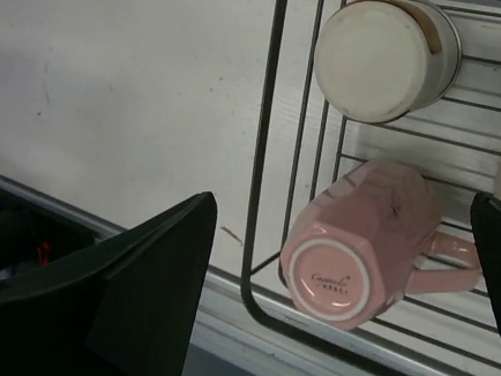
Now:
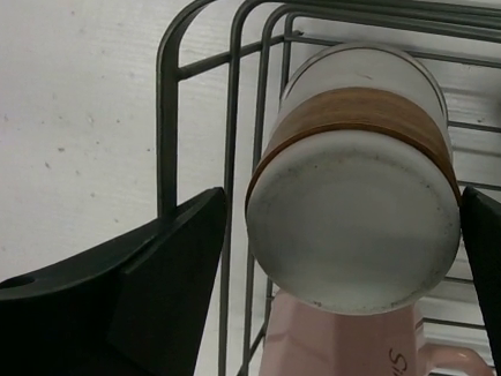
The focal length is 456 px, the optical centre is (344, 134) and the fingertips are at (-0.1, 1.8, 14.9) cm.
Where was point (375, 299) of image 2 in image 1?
[377, 104]
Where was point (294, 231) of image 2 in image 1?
[335, 58]
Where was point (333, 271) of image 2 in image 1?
[353, 85]
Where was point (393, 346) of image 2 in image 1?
[403, 195]
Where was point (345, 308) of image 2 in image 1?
[361, 114]
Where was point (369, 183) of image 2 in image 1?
[375, 26]
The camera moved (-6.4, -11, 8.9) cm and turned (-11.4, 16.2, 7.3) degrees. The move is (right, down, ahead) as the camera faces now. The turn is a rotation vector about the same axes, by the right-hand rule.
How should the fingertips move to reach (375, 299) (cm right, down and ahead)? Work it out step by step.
In image 1: (377, 104)
Lens distortion: small
With the camera's turn undone = (377, 104) rotated by (11.4, -16.2, -7.3) degrees = (235, 13)
Parallax in y = 13 - 299 = -286 px
Pixels from centre = 13 - 134 = -121 px
Depth = (focal length * move down - pixels from centre * move ahead) / parallax = (456 * (-11) - (-121) * 8.9) / (-286) = (-5016 - (-1076.9)) / (-286) = -3939.1 / (-286) = 13.8 cm
Right of the camera = (x - centre x) * depth / focal length = (375 - 344) * 13.8 / 456 = 0.9 cm
Down from the camera = (y - centre y) * depth / focal length = (299 - 134) * 13.8 / 456 = 5.0 cm
From the fingertips = (right, down, depth) - fingertips = (0.9, 5.0, 13.8) - (-0.1, 1.8, 14.9) = (1.0, 3.2, -1.1) cm
Between the fingers? maybe
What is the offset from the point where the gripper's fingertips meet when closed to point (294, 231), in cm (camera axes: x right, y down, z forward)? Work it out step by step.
In image 1: (335, 58)
Lens distortion: small
With the camera's turn undone = (335, 58) rotated by (11.4, -16.2, -7.3) degrees = (180, -36)
Parallax in y = -36 - 231 = -267 px
Pixels from centre = -36 - 134 = -170 px
Depth = (focal length * move down - pixels from centre * move ahead) / parallax = (456 * (-11) - (-170) * 8.9) / (-267) = (-5016 - (-1513)) / (-267) = -3503 / (-267) = 13.1 cm
Right of the camera = (x - centre x) * depth / focal length = (294 - 344) * 13.1 / 456 = -1.4 cm
Down from the camera = (y - centre y) * depth / focal length = (231 - 134) * 13.1 / 456 = 2.8 cm
From the fingertips = (right, down, depth) - fingertips = (-1.4, 2.8, 13.1) - (-0.1, 1.8, 14.9) = (-1.3, 1.0, -1.8) cm
Between the fingers? yes
